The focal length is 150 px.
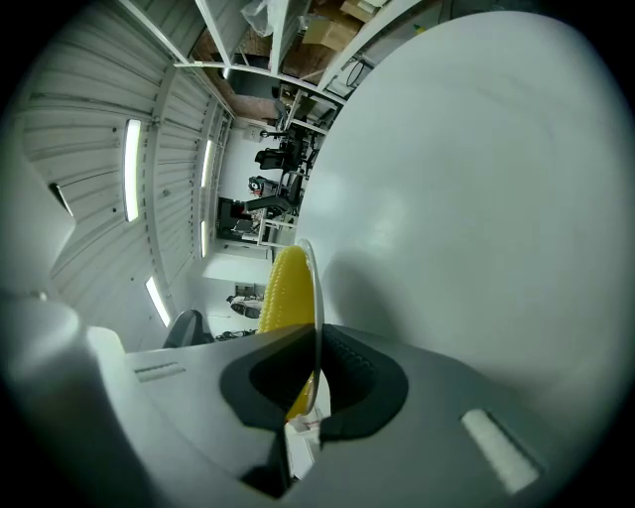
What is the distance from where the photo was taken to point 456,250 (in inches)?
2.51

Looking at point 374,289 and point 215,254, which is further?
point 215,254

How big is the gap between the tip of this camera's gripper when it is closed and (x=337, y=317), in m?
0.059

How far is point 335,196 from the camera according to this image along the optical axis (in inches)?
7.70

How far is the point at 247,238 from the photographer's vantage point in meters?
2.634

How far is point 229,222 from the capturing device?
14.955ft

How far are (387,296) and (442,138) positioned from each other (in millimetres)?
118

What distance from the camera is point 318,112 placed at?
2.269m

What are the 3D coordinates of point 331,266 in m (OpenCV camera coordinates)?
(0.015, 0.017, 0.182)

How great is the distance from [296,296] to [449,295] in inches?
4.11

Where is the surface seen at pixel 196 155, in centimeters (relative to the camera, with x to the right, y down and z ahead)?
(-303.1, -240.8, 270.0)

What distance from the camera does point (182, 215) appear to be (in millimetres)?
2830

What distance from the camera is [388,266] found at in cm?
10.7

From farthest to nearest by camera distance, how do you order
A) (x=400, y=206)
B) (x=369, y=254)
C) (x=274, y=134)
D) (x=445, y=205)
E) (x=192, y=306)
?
(x=192, y=306) > (x=274, y=134) > (x=369, y=254) > (x=400, y=206) > (x=445, y=205)

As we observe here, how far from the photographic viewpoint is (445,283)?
6.7 centimetres

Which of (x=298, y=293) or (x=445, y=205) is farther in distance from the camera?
(x=298, y=293)

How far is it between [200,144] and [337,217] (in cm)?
456.7

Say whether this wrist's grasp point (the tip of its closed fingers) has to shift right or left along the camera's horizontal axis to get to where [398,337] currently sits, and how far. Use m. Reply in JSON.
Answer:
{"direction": "right", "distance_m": 0.061}

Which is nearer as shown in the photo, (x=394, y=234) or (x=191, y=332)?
(x=394, y=234)

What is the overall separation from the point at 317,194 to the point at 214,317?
18.092 feet

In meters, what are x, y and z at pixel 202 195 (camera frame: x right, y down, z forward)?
(-3.444, -1.675, 3.620)

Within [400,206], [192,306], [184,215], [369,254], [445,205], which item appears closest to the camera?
[445,205]

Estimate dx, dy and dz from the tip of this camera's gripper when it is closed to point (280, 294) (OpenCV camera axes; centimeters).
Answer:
(-2.5, -1.9, 1.1)

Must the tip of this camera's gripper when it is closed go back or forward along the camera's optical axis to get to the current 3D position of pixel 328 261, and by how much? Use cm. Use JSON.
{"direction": "forward", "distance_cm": 8.5}

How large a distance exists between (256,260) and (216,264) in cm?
125.7

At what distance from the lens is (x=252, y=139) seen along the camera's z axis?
12.266 feet

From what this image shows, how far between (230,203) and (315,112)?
12.234 feet
